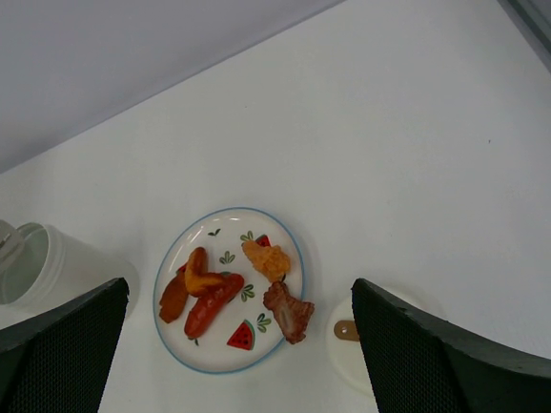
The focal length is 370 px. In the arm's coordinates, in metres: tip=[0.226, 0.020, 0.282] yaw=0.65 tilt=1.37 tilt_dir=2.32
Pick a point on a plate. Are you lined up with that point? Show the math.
Plate: at (228, 358)
Where the gripper would land if lowered straight down: (354, 362)
Gap right in the image ≈ -0.143 m
Gap up in the image ≈ 0.016 m
Image right, in the arm's axes = (cos(yaw), sin(yaw)) = (cos(0.65), sin(0.65)) = (0.796, 0.605)
Image up, in the arm's axes = (-sin(yaw), cos(yaw)) = (-0.605, 0.796)
Move = gap right · image right + gap up · image up = -0.143 · (0.796, 0.605) + 0.016 · (-0.605, 0.796) = (-0.124, -0.074) m
Goal = tip + move = (0.226, 0.020) + (-0.124, -0.074) = (0.102, -0.054) m
Length of the move = √((-0.124)² + (-0.074)²) = 0.144 m
Lined up (within 0.02 m)? 0.144 ≥ 0.02, so no
